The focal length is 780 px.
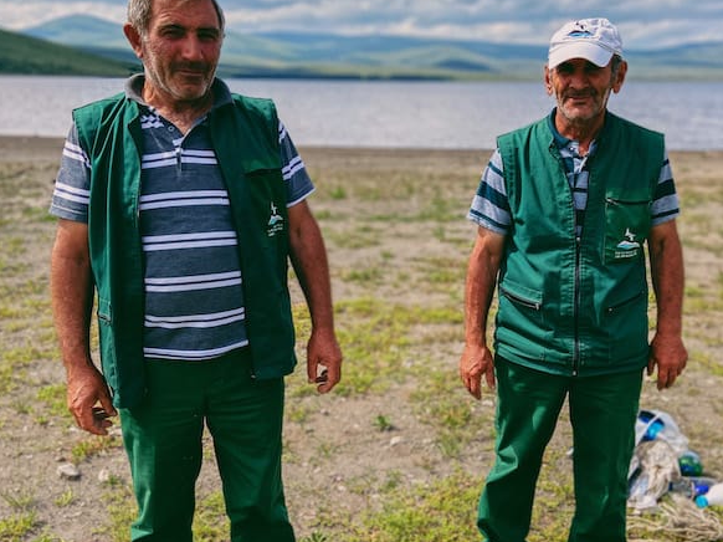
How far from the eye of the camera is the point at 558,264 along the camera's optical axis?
12.0 ft

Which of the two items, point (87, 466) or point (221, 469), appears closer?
point (221, 469)

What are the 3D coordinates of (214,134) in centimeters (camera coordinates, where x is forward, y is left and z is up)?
(323, 59, 55)

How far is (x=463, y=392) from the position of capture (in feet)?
22.9

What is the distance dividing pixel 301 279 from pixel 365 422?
301cm

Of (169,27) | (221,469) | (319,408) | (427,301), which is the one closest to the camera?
(169,27)

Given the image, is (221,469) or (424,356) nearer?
(221,469)

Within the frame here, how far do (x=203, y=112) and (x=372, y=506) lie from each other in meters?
3.00

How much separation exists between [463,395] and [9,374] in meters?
4.09

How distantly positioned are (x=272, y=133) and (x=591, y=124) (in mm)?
1486

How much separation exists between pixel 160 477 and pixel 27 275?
809cm

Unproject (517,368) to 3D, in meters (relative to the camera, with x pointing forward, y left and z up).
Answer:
(3.87, -0.78, -0.49)

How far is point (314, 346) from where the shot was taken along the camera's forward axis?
3745 millimetres

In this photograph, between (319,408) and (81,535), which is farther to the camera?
(319,408)

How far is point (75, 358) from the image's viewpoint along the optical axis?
3417 mm

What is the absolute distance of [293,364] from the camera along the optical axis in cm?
351

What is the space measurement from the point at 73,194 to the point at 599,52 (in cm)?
231

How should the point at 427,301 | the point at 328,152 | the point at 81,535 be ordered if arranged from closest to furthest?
1. the point at 81,535
2. the point at 427,301
3. the point at 328,152

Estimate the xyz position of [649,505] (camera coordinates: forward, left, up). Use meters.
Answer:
(4.98, -1.87, -1.52)

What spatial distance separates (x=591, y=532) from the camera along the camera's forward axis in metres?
3.98

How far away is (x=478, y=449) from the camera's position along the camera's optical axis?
19.5 ft

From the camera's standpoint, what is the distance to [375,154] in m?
32.2

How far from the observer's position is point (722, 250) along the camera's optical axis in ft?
41.6
